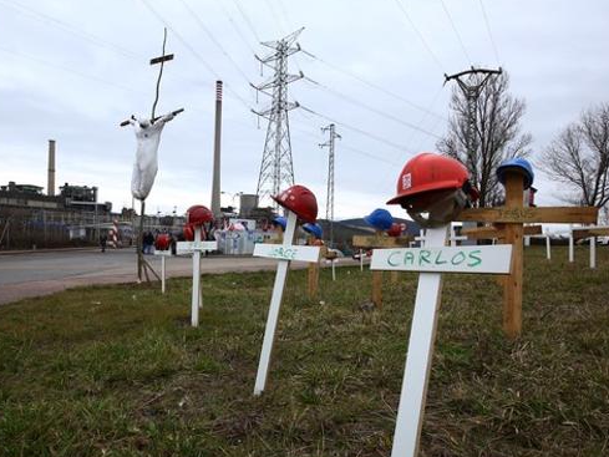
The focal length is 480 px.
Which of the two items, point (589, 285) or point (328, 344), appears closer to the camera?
point (328, 344)

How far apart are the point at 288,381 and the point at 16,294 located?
7.52 metres

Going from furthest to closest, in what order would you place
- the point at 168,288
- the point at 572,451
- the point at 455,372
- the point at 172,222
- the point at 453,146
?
the point at 172,222 → the point at 453,146 → the point at 168,288 → the point at 455,372 → the point at 572,451

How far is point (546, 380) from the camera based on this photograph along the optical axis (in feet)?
10.1

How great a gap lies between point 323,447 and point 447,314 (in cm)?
313

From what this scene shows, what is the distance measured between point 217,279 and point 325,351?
26.1ft

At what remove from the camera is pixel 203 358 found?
395cm

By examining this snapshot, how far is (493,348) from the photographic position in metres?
3.82

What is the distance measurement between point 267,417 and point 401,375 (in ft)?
3.50

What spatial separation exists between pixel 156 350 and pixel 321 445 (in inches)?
82.6

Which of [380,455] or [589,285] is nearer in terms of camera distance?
[380,455]

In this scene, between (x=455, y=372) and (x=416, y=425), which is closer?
(x=416, y=425)

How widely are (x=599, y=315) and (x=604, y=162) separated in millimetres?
30855

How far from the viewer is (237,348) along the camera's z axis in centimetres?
435

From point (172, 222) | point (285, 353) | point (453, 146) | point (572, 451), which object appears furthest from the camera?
point (172, 222)

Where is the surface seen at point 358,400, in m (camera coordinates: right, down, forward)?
(0.32, 1.03, 2.91)

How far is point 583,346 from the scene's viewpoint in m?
3.88

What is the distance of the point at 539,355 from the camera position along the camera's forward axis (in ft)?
11.7

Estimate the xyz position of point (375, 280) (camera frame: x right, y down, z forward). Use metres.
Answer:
(0.90, 0.66, 6.15)

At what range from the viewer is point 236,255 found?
2971 cm

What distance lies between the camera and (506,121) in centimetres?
3023

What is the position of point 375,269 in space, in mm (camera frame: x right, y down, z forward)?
(327, 191, 2246)

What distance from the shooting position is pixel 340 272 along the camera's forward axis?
47.0ft
